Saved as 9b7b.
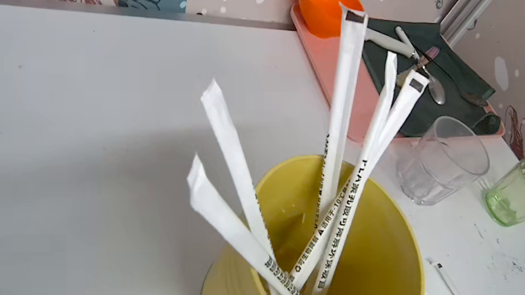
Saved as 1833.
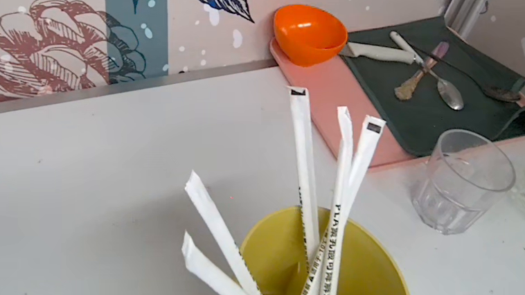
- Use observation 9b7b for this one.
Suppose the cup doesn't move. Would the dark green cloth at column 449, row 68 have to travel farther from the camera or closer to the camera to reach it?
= closer
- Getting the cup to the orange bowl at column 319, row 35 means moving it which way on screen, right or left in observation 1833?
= left
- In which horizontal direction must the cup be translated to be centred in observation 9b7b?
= left
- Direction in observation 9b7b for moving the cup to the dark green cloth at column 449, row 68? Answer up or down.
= up
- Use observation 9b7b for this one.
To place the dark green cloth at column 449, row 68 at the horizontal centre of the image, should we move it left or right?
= left
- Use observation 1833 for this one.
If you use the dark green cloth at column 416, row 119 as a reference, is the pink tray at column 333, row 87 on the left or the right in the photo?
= left
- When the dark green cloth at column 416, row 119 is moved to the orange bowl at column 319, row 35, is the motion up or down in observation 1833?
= up
